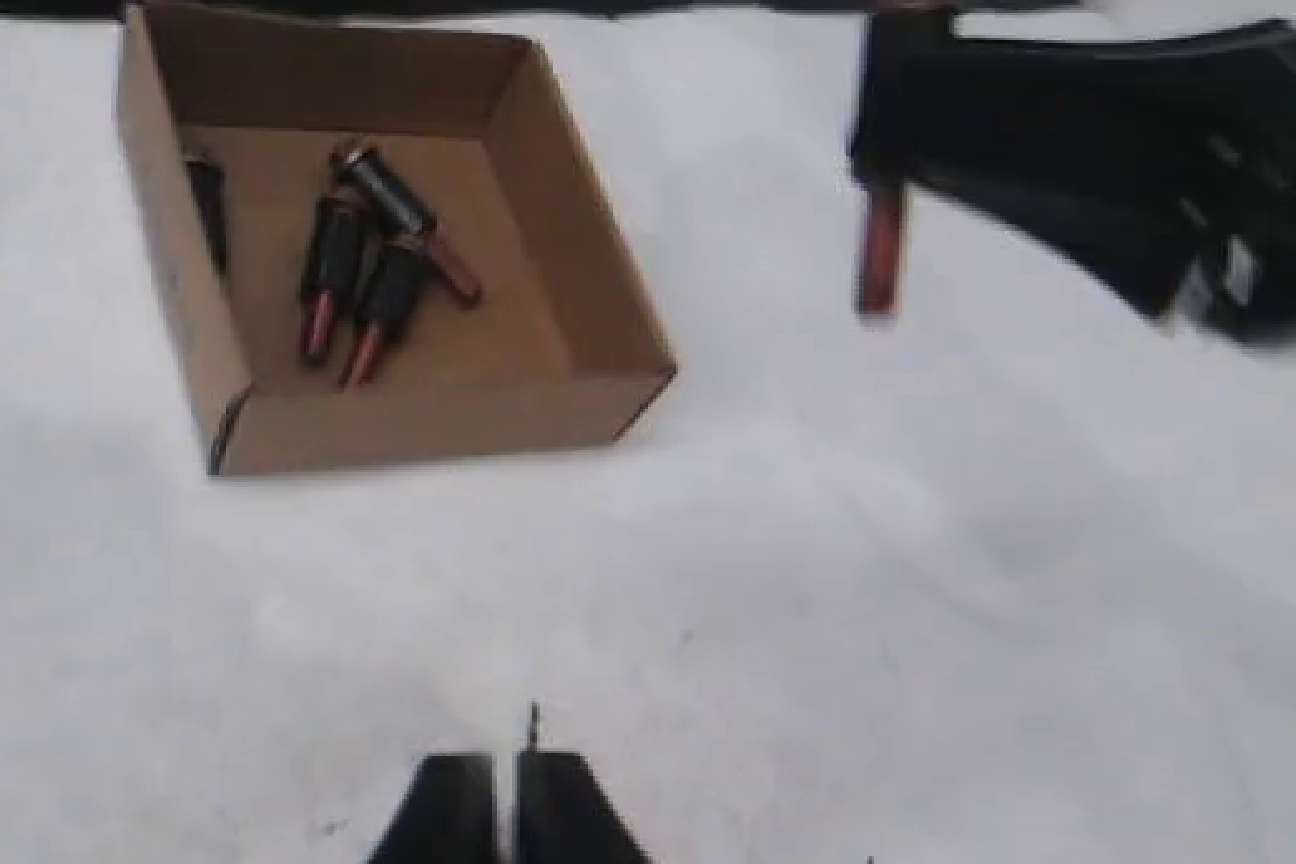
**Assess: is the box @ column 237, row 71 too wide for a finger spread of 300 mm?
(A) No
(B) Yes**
(A) No

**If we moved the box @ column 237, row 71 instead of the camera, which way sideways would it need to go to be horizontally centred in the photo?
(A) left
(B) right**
(B) right

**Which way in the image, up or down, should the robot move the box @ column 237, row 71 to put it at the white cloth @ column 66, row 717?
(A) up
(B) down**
(B) down

